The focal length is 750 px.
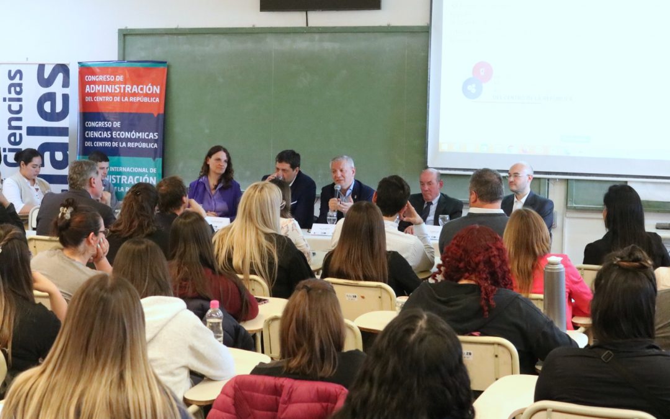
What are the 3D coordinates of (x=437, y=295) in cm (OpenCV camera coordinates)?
(39, 33, 285)

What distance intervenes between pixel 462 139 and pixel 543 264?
12.4 feet

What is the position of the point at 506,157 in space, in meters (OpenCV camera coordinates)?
(1.63, -0.50, 7.11)

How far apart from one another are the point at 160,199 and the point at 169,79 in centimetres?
349

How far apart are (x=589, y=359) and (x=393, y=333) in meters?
0.83

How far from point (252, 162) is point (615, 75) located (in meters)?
3.65

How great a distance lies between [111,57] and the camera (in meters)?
8.16

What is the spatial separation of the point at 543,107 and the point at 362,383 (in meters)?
5.89

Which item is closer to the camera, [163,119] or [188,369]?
[188,369]

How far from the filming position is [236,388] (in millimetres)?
2059

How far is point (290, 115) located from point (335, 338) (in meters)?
5.77

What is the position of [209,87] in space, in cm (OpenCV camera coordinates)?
(-133, -129, 790)

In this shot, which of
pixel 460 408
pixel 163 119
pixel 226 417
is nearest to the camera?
pixel 460 408

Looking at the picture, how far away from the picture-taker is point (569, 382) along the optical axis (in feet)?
7.04

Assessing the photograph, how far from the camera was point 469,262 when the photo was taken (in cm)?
281

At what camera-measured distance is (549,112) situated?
6988 millimetres

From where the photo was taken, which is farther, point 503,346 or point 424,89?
point 424,89

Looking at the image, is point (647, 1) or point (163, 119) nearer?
point (647, 1)

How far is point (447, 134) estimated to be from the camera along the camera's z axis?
23.8 ft

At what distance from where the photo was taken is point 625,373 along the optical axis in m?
2.09

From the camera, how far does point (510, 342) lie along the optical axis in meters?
2.63

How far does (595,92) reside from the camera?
272 inches

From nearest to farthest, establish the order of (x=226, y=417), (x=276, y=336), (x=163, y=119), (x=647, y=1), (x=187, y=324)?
(x=226, y=417)
(x=187, y=324)
(x=276, y=336)
(x=647, y=1)
(x=163, y=119)
